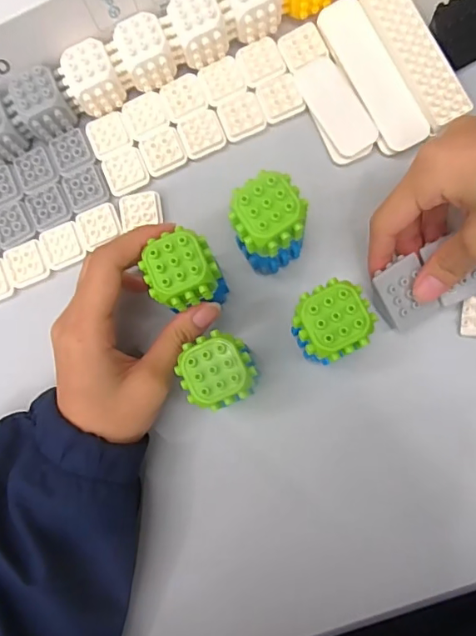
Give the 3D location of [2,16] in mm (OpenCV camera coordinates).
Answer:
(-138, -175, 293)

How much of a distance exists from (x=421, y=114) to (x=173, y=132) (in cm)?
15.7

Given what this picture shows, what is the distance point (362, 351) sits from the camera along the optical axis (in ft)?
0.983

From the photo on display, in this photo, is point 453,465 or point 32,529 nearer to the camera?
point 32,529

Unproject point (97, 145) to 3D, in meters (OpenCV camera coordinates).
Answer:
(-0.095, -0.116, 0.333)

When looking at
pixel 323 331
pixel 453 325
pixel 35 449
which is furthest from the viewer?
pixel 453 325

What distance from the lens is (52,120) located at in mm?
320

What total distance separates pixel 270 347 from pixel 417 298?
3.66 inches

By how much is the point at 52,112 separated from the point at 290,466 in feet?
0.896

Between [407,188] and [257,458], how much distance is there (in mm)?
181

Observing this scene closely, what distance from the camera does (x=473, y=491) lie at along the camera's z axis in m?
0.282

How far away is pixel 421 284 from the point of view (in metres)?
0.277

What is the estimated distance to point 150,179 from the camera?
1.078 ft

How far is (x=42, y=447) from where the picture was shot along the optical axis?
10.53 inches

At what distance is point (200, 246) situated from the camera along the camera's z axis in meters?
0.251

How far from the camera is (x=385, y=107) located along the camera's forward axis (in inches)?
12.25

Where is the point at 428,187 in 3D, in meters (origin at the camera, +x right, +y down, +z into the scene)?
(0.091, -0.061, 0.233)

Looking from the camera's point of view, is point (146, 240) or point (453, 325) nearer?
point (146, 240)

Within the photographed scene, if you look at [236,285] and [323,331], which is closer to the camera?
[323,331]

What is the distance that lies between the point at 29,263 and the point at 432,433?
28.3cm

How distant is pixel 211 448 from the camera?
11.92 inches

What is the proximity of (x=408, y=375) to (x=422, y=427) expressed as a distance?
3.3 centimetres

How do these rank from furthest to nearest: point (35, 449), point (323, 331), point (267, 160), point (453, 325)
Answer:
point (267, 160)
point (453, 325)
point (35, 449)
point (323, 331)
